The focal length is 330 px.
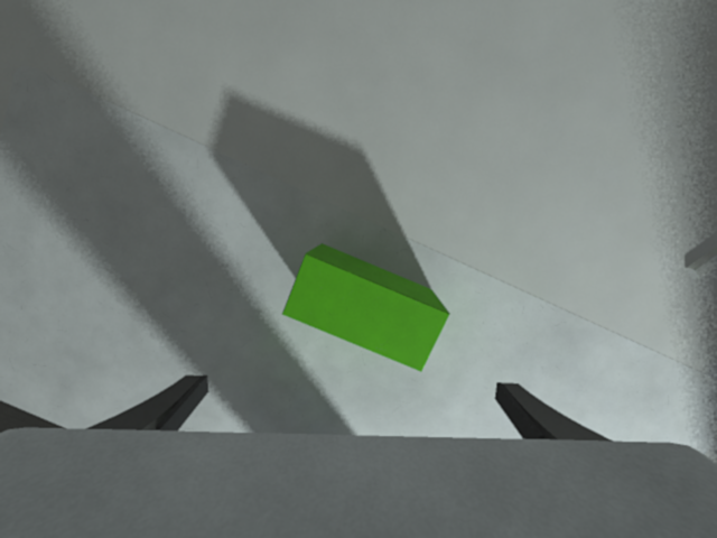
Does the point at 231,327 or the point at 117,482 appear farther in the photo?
the point at 231,327

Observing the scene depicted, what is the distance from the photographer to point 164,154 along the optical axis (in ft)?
0.913

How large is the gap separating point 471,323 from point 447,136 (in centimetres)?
16.1

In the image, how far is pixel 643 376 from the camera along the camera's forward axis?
0.292 m

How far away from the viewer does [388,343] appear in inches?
8.79

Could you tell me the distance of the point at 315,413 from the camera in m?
0.314

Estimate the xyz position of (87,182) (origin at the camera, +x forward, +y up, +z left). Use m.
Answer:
(0.286, 0.076, 0.238)

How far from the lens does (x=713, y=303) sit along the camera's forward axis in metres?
0.278

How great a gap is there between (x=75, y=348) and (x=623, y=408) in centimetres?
51.9

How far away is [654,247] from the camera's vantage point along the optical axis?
0.272 meters

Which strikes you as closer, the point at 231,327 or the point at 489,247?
the point at 489,247

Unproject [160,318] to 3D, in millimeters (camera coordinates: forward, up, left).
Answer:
(305, -47, 185)

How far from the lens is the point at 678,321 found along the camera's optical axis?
28.2 centimetres

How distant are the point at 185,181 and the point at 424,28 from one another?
231 millimetres

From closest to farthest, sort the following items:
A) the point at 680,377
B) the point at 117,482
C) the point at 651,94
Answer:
the point at 117,482 < the point at 651,94 < the point at 680,377

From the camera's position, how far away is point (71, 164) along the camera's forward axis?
28.4 centimetres

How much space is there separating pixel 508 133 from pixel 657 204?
136 mm
